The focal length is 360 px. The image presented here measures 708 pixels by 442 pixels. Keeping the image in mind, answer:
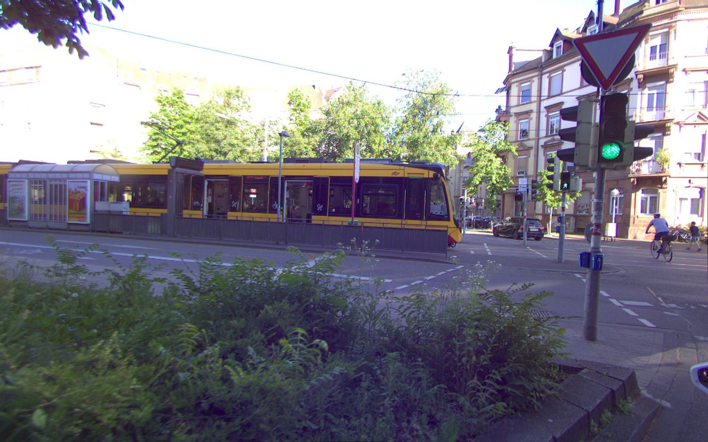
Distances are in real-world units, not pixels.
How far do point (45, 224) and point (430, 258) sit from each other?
694 inches

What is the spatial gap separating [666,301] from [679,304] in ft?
0.66

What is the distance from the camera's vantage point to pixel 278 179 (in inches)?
618

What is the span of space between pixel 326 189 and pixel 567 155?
10.9 metres

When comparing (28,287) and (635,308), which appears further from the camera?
(635,308)

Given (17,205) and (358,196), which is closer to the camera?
(358,196)

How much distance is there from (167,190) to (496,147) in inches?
1253

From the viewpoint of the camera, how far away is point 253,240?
1331cm

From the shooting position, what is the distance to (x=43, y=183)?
16.6 meters

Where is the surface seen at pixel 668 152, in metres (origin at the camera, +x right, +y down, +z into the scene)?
(22.30, -4.91, 25.97)

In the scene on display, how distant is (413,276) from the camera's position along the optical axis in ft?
27.9

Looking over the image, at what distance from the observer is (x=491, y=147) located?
121 feet

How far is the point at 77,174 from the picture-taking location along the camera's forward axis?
15994 mm

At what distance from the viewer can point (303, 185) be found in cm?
1779

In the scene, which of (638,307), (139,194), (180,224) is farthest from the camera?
(139,194)

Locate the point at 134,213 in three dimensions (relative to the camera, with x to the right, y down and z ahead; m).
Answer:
(-9.29, -0.43, 15.13)

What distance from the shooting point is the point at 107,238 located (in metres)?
13.4

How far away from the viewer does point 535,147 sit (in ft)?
120

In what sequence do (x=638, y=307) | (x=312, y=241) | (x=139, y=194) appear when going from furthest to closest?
(x=139, y=194) → (x=312, y=241) → (x=638, y=307)

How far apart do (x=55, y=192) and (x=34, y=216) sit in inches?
67.4

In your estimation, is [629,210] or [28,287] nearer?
[28,287]

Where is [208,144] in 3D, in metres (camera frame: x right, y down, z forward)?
(-15.45, -7.95, 37.78)

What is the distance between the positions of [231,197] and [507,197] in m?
31.4
